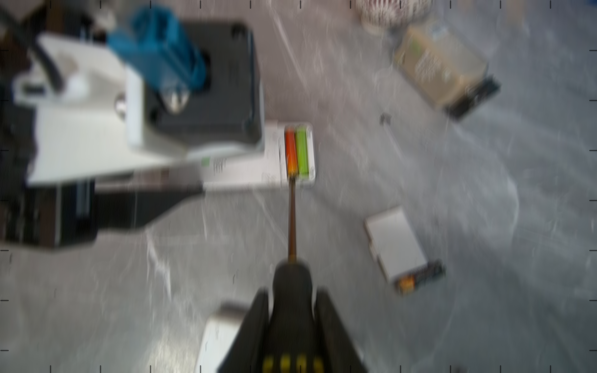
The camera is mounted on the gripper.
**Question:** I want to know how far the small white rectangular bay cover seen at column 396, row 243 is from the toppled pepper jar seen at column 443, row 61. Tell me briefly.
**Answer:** 17.6 cm or so.

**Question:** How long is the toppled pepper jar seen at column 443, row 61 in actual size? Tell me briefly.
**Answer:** Roughly 10.3 cm.

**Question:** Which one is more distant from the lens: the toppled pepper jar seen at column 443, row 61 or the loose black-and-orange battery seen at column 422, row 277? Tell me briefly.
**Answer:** The toppled pepper jar, by depth.

